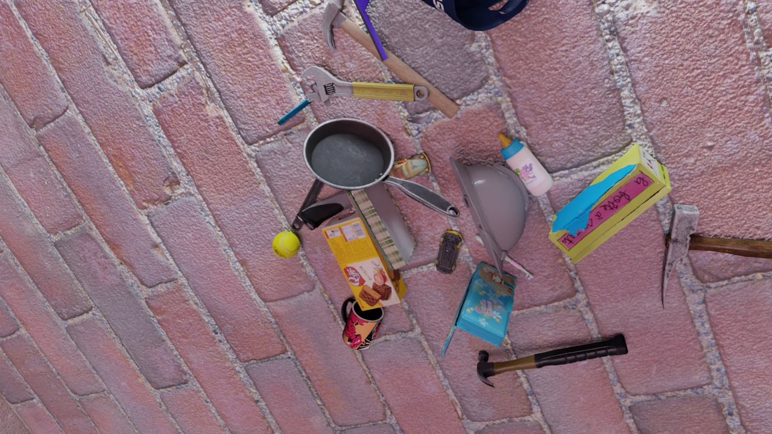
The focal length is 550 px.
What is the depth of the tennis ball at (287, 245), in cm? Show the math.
Opposite edges: (271, 244), (300, 244)
Actual span ≈ 6.9 cm
Span in the image = 300 - 271 = 29 px
Depth = focal length × actual span / span in the image = 550 × 6.9 / 29 = 130.9 cm
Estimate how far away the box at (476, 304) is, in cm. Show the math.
Opposite edges: (481, 262), (444, 355)
Actual span ≈ 21.1 cm
Span in the image = √((481 - 444)² + (355 - 262)²) = 100 px
Depth = focal length × actual span / span in the image = 550 × 21.1 / 100 = 116.0 cm
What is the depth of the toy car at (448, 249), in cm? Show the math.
Opposite edges: (453, 230), (443, 273)
Actual span ≈ 10.0 cm
Span in the image = √((453 - 443)² + (273 - 230)²) = 44 px
Depth = focal length × actual span / span in the image = 550 × 10.0 / 44 = 125.0 cm
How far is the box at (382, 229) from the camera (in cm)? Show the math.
Opposite edges: (365, 188), (406, 264)
Actual span ≈ 18.9 cm
Span in the image = √((406 - 365)² + (264 - 188)²) = 86 px
Depth = focal length × actual span / span in the image = 550 × 18.9 / 86 = 120.9 cm
